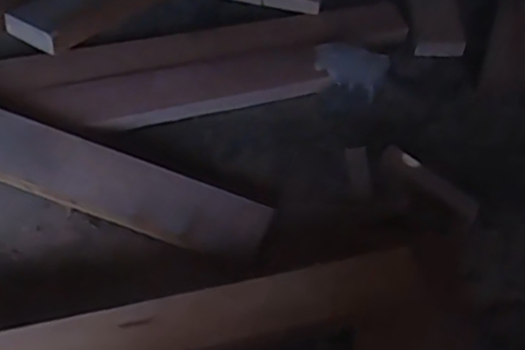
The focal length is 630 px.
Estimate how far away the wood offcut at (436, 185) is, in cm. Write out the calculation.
Edge pixels: (384, 151), (477, 216)
Actual size ≈ 15.1 cm
Apparent size = √((477 − 384)² + (216 − 151)²) = 113 px
Depth = focal length × actual size / apparent size = 630 × 15.1 / 113 = 84.2 cm
